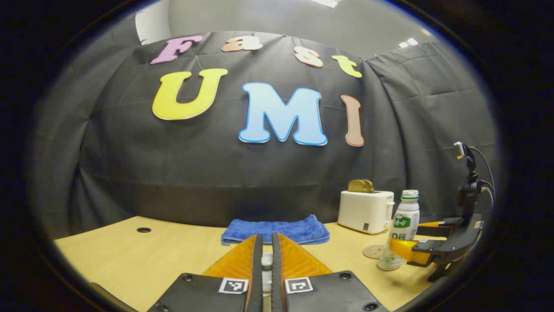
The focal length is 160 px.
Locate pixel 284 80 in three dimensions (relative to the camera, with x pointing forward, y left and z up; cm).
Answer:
(72.1, -4.7, 44.5)

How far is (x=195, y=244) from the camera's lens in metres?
0.358

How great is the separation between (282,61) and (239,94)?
1.259 feet

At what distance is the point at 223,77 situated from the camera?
0.650 metres

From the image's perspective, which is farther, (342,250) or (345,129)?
(345,129)

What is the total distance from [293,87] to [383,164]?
67.2 cm

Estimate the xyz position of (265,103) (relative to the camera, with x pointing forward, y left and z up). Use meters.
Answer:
(0.660, 0.045, 0.265)

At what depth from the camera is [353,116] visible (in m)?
0.779

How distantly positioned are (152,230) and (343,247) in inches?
26.19

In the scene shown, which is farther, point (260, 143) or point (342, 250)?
point (260, 143)

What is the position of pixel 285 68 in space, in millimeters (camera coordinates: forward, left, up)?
(742, -58, 549)

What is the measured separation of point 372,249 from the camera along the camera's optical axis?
313 mm

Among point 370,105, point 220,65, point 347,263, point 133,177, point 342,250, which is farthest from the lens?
point 370,105

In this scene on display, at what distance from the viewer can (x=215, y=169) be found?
56.6 cm

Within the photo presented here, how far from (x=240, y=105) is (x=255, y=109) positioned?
2.56 inches

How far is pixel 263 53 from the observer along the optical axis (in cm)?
74.2

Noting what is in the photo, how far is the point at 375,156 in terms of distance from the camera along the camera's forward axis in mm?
764

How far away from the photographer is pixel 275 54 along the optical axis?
757mm

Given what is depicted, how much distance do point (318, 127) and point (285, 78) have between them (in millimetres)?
347

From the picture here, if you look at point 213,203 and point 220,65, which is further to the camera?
point 220,65

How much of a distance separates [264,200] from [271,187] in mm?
65

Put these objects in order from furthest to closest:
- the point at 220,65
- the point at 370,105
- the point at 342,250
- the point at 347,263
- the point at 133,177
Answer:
the point at 370,105 → the point at 220,65 → the point at 133,177 → the point at 342,250 → the point at 347,263

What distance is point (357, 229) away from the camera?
489 mm
